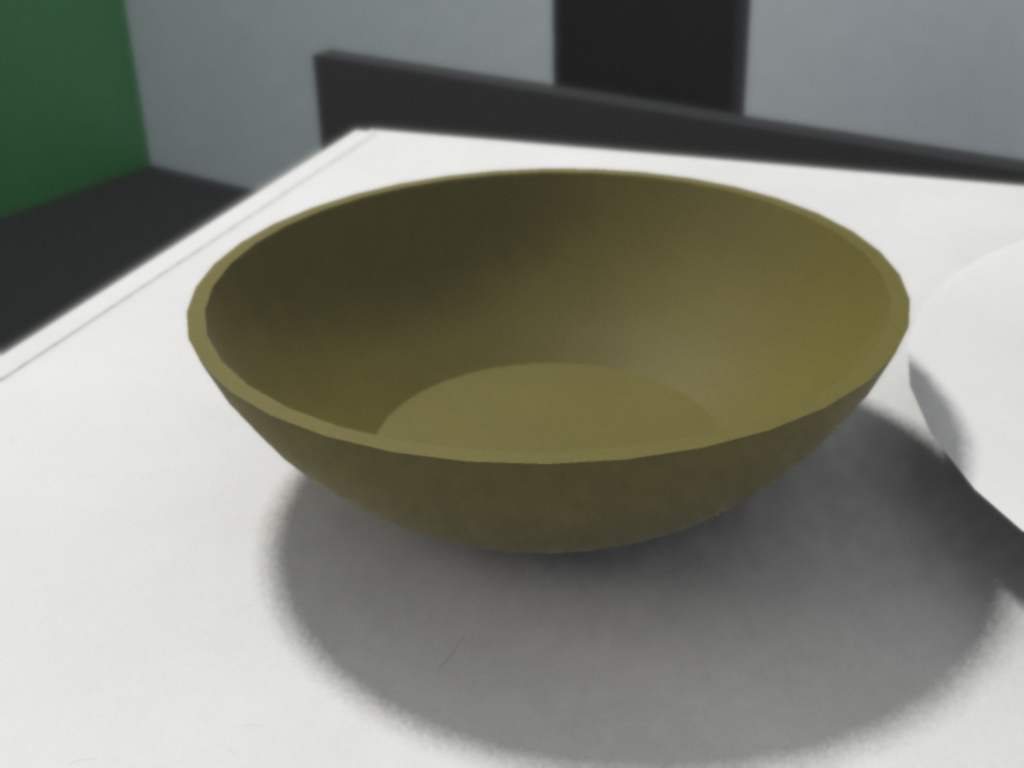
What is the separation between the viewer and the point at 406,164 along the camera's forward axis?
0.39 metres

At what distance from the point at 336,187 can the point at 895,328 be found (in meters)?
0.21

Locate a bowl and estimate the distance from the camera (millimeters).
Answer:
(548, 349), 266 millimeters

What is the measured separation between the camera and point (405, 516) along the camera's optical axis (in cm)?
19.0

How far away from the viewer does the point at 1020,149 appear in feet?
8.28

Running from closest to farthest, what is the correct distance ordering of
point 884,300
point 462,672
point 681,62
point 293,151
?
point 462,672 → point 884,300 → point 681,62 → point 293,151

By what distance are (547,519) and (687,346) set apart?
0.09 meters

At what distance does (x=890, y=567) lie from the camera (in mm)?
207

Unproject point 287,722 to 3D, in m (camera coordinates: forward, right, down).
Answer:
(0.180, -0.031, 0.047)

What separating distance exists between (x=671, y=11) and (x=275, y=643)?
1634mm

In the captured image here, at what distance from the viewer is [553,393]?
254 mm

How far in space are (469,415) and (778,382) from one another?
58mm

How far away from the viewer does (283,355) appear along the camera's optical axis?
236 millimetres

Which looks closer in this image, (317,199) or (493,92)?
(317,199)

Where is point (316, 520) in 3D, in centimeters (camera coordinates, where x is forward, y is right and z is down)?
(22.4, -3.4, 2.3)

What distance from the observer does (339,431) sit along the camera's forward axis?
178mm

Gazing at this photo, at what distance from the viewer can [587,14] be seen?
1.80 metres

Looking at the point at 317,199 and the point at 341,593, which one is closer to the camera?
the point at 341,593
